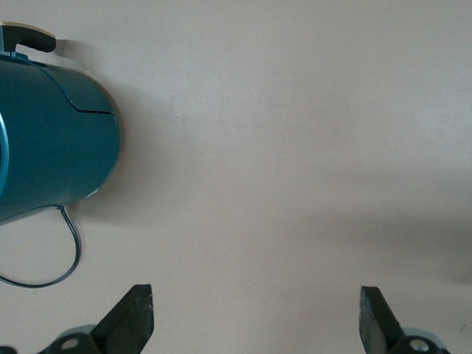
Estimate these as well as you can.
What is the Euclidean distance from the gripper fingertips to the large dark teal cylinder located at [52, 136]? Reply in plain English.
Straight-line range from the fingertips to the large dark teal cylinder located at [52, 136]: 39.1 cm.
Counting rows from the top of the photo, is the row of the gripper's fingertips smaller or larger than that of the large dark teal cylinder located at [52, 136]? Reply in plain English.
The row number is larger for the gripper's fingertips.
